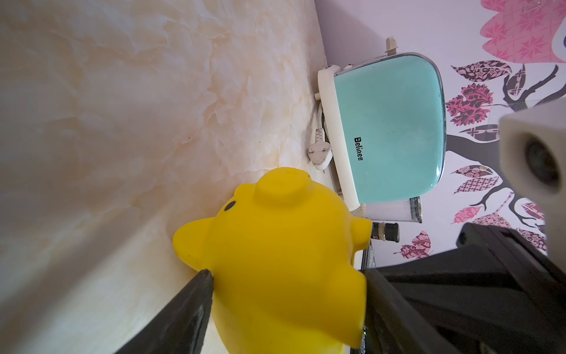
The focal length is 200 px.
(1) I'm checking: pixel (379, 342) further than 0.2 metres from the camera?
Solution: nope
